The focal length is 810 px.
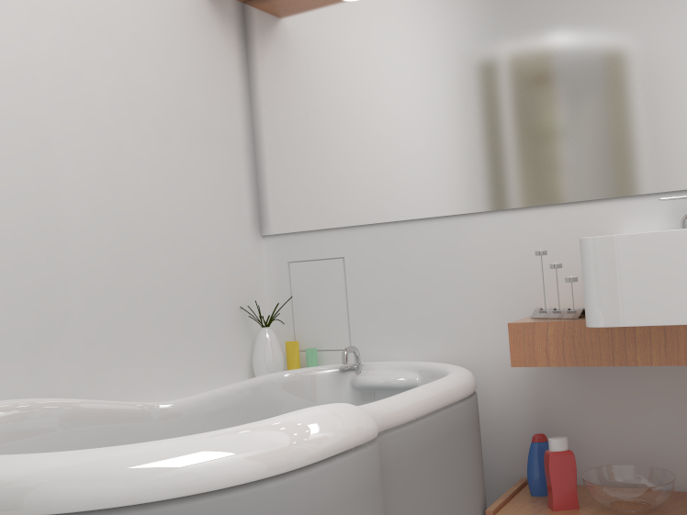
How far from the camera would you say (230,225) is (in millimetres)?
2908

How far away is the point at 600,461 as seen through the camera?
2504 millimetres

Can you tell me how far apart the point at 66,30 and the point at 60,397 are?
1.03 m

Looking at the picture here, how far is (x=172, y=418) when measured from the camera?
7.13ft

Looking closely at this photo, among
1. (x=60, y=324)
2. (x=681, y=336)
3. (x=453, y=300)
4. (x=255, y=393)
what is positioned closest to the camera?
(x=681, y=336)

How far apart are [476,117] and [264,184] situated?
2.78 feet

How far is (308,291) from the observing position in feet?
9.80

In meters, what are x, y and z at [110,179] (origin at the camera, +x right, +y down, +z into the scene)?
(-0.69, -0.23, 2.40)

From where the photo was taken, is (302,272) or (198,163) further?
(302,272)

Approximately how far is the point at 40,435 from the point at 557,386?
5.02ft

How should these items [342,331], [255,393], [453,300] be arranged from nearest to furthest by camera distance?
[255,393], [453,300], [342,331]

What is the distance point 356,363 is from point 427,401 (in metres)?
0.68

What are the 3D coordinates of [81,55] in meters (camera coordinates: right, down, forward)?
(-0.76, -0.58, 2.34)

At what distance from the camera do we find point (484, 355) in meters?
2.67

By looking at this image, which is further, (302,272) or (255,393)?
(302,272)

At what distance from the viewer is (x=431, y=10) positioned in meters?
2.72

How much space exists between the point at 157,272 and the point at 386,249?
0.79 meters

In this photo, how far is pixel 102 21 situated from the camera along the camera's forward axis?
242 cm

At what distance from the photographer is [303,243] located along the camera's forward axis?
2.99 meters

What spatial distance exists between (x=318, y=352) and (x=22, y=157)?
129 cm

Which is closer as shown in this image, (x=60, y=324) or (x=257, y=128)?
(x=60, y=324)

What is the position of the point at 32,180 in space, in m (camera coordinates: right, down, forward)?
(-0.83, -0.21, 2.15)

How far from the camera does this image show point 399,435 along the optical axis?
76.4 inches
